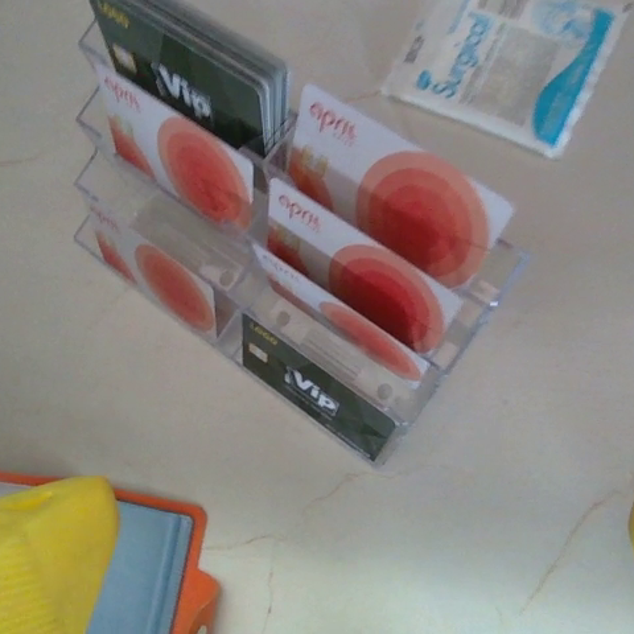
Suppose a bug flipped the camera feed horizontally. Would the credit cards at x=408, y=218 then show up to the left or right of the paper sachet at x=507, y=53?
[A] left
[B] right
[B]
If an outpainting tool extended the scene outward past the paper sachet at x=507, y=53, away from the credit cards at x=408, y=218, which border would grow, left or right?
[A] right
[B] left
[A]
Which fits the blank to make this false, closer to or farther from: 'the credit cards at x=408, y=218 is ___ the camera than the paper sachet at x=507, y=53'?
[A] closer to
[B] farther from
[B]
